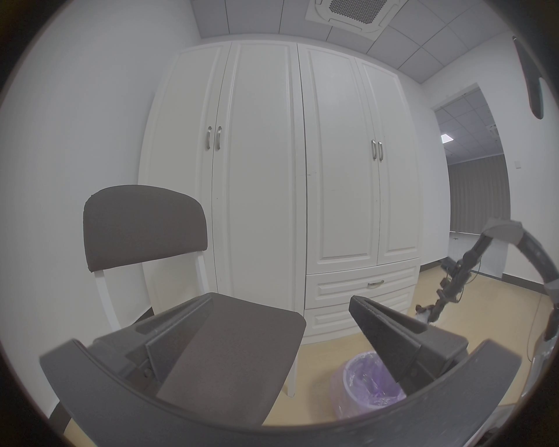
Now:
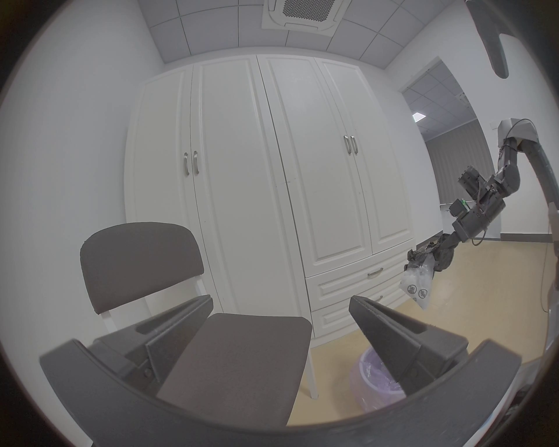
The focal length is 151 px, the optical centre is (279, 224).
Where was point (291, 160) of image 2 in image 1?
[315, 153]
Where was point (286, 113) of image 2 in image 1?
[318, 106]
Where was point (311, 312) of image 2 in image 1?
[304, 310]
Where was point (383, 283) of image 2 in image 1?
[381, 295]
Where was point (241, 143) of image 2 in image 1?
[268, 127]
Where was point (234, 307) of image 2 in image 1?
[229, 290]
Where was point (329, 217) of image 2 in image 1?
[342, 218]
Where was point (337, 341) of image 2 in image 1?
[324, 344]
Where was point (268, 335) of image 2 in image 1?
[261, 325]
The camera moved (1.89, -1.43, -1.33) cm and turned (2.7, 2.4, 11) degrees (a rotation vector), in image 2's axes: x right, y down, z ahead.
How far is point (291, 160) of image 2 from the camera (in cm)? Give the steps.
Match in image 1: (315, 153)
Lens distortion: small
Without the rotation = (315, 153) rotated by (-2.7, -2.4, -11) degrees = (295, 157)
Disparity in x = 295 - 291 = 4 px, too small to triangulate
Depth by eye ≈ 65.8 cm
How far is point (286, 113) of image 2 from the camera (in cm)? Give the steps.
Match in image 1: (318, 106)
Lens distortion: too large to triangulate
Depth by eye ≈ 65.5 cm
